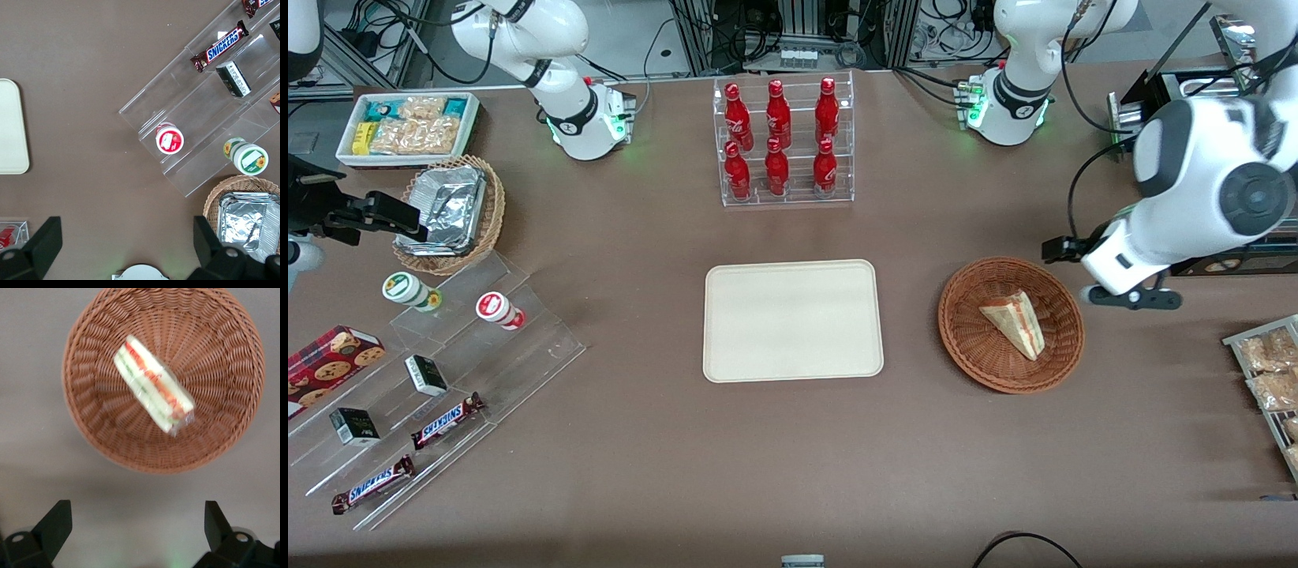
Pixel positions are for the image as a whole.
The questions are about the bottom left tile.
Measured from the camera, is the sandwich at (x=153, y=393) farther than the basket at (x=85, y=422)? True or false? false
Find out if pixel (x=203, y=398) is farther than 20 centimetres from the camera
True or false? true
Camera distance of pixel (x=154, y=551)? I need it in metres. 0.529
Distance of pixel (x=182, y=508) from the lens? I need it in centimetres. 47.8
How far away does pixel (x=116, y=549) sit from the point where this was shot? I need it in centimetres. 53.1
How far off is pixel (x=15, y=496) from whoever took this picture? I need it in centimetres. 48.5
